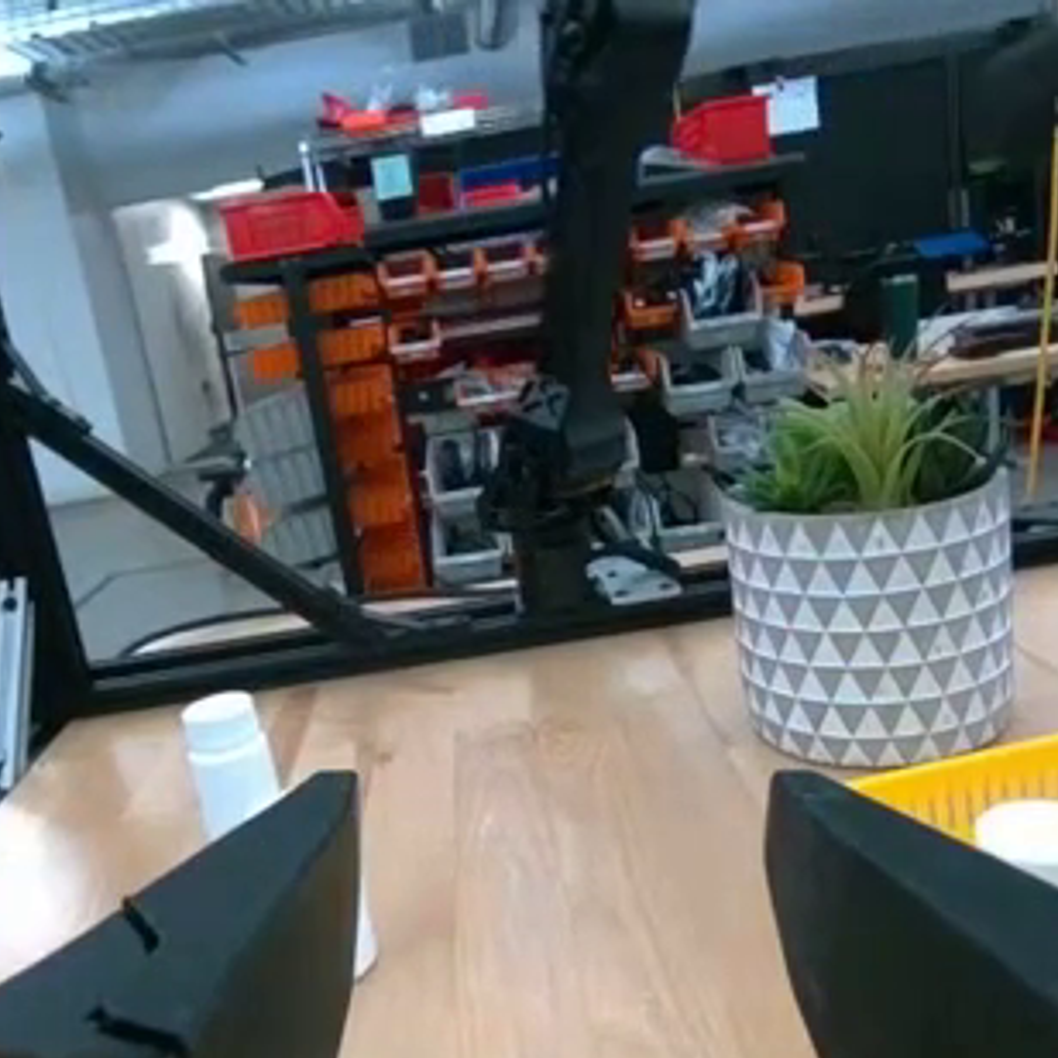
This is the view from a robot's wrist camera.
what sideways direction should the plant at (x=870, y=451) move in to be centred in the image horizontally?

left

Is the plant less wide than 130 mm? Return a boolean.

true

